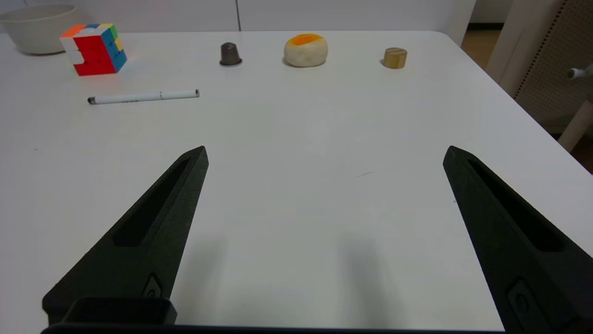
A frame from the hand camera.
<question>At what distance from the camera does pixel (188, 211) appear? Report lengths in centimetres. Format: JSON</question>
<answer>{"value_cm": 11.1}</answer>
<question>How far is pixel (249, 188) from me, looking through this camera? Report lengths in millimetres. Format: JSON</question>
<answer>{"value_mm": 281}</answer>
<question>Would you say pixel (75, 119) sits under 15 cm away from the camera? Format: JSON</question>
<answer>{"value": false}</answer>
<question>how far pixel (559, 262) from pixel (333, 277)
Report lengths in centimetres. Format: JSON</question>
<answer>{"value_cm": 15.3}</answer>
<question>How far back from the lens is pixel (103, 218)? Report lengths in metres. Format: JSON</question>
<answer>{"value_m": 0.255}</answer>
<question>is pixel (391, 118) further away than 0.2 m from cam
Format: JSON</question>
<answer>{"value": true}</answer>
